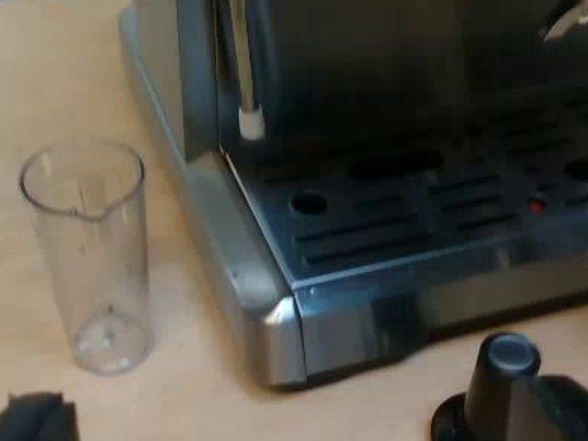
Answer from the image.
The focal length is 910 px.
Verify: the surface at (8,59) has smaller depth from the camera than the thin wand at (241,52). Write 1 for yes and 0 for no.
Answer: 0
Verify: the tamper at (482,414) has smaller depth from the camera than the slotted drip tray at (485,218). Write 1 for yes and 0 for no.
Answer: 1
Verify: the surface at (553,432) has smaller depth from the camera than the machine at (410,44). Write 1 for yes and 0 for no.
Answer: 1
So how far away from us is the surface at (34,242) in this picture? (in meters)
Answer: 0.511 meters
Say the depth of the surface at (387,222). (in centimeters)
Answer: 45.0 centimeters
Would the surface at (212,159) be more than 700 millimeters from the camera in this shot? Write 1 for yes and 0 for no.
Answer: 0
